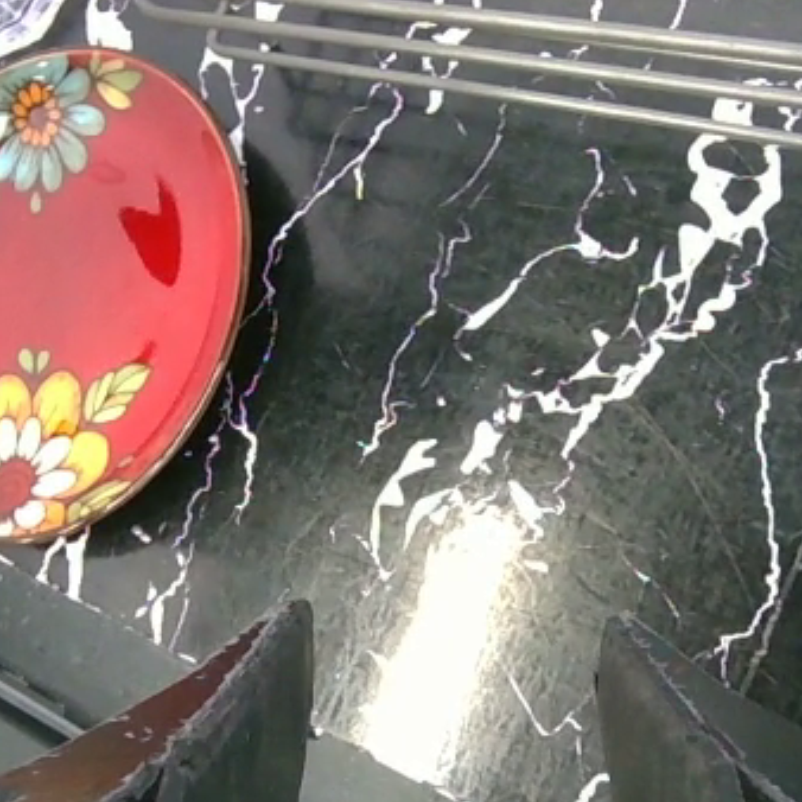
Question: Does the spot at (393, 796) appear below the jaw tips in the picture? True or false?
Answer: true

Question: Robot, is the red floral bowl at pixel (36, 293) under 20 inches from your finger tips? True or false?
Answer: true

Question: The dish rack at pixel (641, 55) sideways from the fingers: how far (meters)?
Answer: right 0.053

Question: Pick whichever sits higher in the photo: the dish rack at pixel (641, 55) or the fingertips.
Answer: the dish rack at pixel (641, 55)

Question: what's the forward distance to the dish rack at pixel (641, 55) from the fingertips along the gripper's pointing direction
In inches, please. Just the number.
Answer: 6.9

